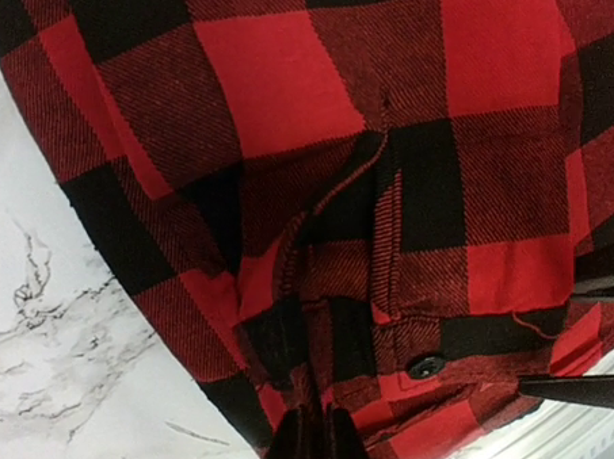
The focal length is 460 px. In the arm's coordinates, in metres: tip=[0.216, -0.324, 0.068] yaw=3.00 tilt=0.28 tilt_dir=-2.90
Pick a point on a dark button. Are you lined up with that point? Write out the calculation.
Dark button: pixel (423, 367)
Spot straight below the gripper: (272, 299)
Error right in the image ≈ 0.037 m
Error up in the image ≈ -0.009 m
Image right, in the arm's axes = (cos(yaw), sin(yaw)) = (cos(3.00), sin(3.00)) = (-0.990, 0.141)
Image up, in the arm's axes = (-sin(yaw), cos(yaw)) = (-0.141, -0.990)
Move = error right × image right + error up × image up = 0.037 × (-0.990, 0.141) + (-0.009) × (-0.141, -0.990) = (-0.035, 0.014) m
Goal = tip + move = (0.216, -0.324) + (-0.035, 0.014) = (0.181, -0.310) m
Distance to move = √((-0.035)² + 0.014²) = 0.038 m
Lined up (within 0.02 m)? 0.038 ≥ 0.02, so no
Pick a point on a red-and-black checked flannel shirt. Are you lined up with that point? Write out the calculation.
Red-and-black checked flannel shirt: pixel (339, 100)
Spot straight below the gripper: (272, 299)
Error right in the image ≈ 0.018 m
Error up in the image ≈ 0.064 m
Image right, in the arm's axes = (cos(yaw), sin(yaw)) = (cos(3.00), sin(3.00)) = (-0.990, 0.141)
Image up, in the arm's axes = (-sin(yaw), cos(yaw)) = (-0.141, -0.990)
Move = error right × image right + error up × image up = 0.018 × (-0.990, 0.141) + 0.064 × (-0.141, -0.990) = (-0.027, -0.061) m
Goal = tip + move = (0.216, -0.324) + (-0.027, -0.061) = (0.189, -0.385) m
Distance to move = √((-0.027)² + (-0.061)²) = 0.067 m
Lined up (within 0.02 m)? 0.067 ≥ 0.02, so no
